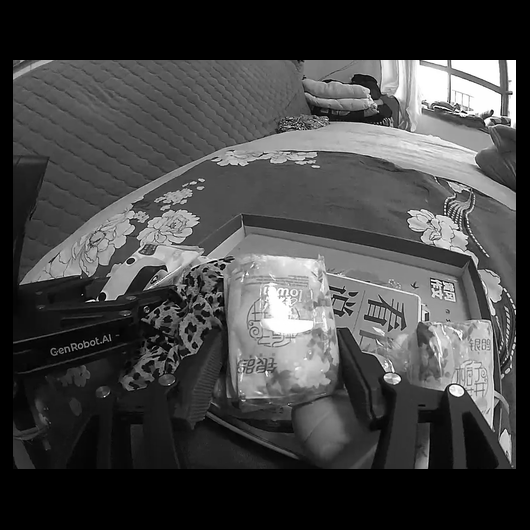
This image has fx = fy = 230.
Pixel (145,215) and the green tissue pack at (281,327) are 0.390 m apart.
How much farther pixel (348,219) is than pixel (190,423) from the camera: 0.255 m.
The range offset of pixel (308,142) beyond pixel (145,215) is 0.362 m.
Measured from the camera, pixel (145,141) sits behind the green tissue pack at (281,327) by 0.476 m.
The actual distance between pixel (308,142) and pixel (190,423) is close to 0.869 m.
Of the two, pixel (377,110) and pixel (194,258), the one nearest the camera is pixel (194,258).
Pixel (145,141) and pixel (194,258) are 0.632 m apart.
